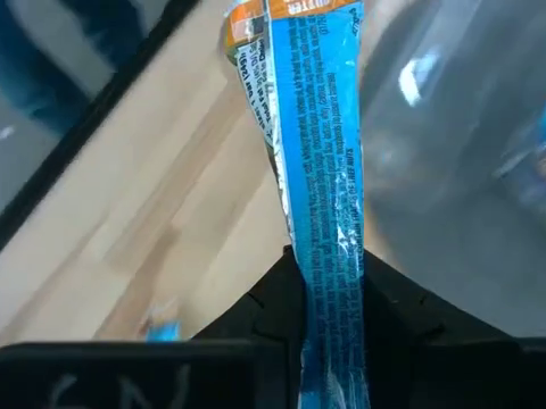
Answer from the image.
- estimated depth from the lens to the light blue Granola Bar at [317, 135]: 80 millimeters
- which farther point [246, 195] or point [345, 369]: point [246, 195]
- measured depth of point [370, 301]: 80 millimeters
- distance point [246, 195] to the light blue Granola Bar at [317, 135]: 205 millimeters
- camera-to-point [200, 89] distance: 313 millimeters
